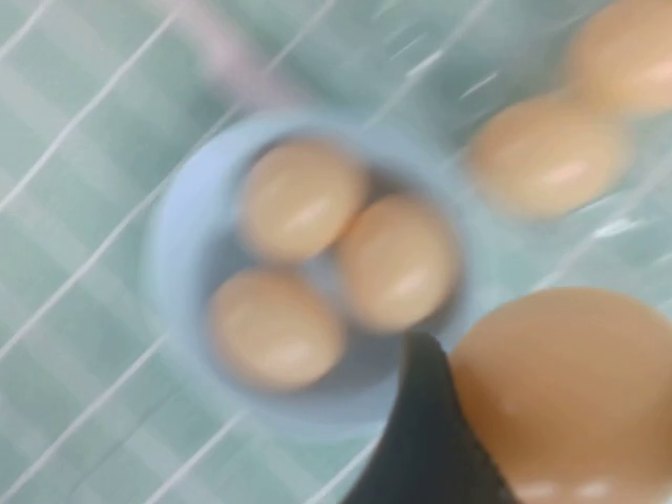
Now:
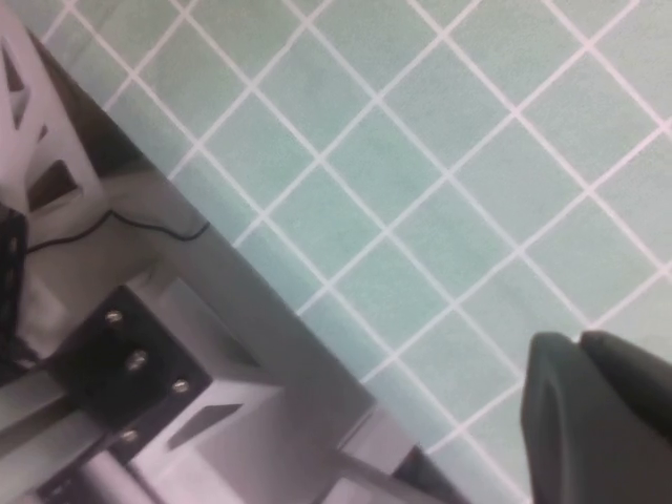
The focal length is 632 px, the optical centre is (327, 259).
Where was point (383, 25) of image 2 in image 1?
out of view
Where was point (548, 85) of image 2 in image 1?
out of view
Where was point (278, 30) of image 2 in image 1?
out of view
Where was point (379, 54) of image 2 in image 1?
out of view
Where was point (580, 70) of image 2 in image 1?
out of view
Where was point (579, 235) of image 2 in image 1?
out of view
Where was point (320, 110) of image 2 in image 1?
out of view
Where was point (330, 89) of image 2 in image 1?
out of view
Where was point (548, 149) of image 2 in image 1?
out of view
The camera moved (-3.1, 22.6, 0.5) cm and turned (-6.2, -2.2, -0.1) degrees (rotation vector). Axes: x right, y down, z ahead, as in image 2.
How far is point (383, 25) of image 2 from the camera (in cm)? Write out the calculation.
Match in image 1: out of view, so can't triangulate
Depth ≈ 28.9 cm
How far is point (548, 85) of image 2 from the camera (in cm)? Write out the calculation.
Match in image 1: out of view, so can't triangulate
Depth ≈ 27.9 cm
